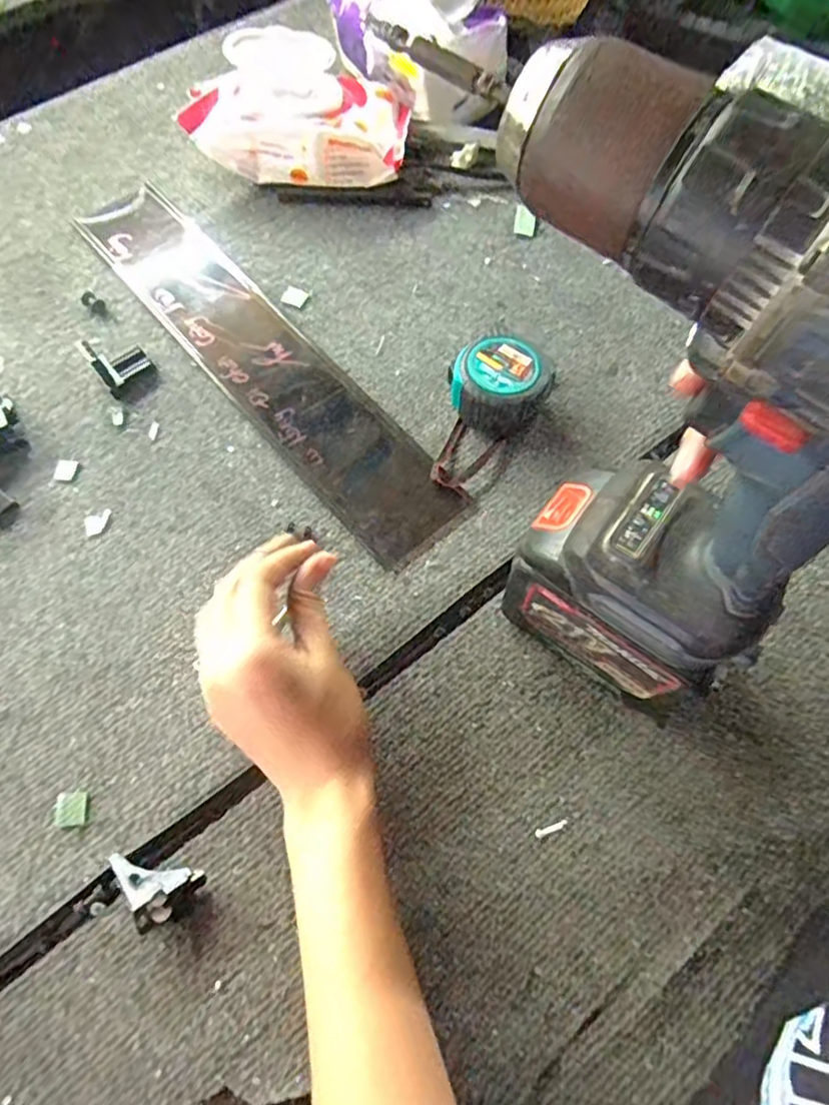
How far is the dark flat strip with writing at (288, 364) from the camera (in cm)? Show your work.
Edges: (112, 203), (435, 541)
True size ≈ 34.1 cm
Apparent size = √((435 - 112)² + (541 - 203)²) = 468 px
Focal length ≈ 640 px
Depth = focal length · true size / apparent size = 640 · 34.1 / 468 = 46.6 cm
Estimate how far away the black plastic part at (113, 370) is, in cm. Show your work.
Edges: (81, 341), (124, 399)
True size ≈ 5.1 cm
Apparent size = √((124 - 81)² + (399 - 341)²) = 72 px
Depth = focal length · true size / apparent size = 640 · 5.1 / 72 = 45.3 cm
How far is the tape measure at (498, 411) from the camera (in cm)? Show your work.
Edges: (528, 341), (434, 483)
True size ≈ 11.2 cm
Apparent size = √((528 - 434)² + (483 - 341)²) = 170 px
Depth = focal length · true size / apparent size = 640 · 11.2 / 170 = 42.2 cm
